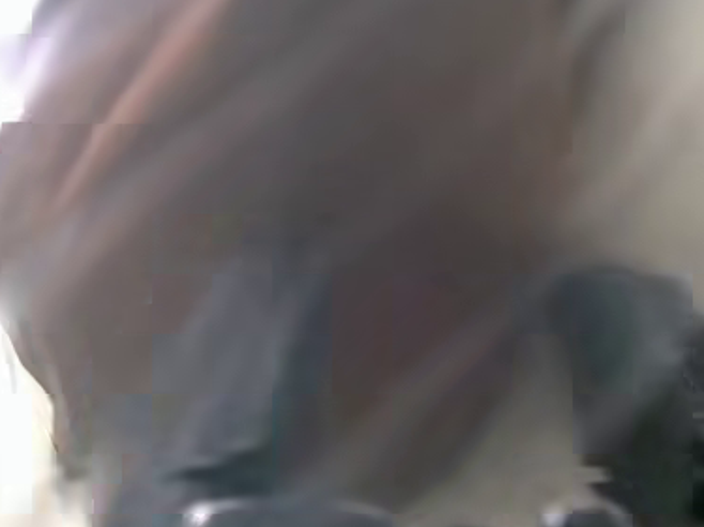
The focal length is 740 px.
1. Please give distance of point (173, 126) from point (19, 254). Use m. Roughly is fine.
0.04
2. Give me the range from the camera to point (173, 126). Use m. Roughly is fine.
0.13
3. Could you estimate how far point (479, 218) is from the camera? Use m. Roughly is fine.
0.13
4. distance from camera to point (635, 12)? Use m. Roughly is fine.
0.13
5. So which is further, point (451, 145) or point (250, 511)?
point (451, 145)
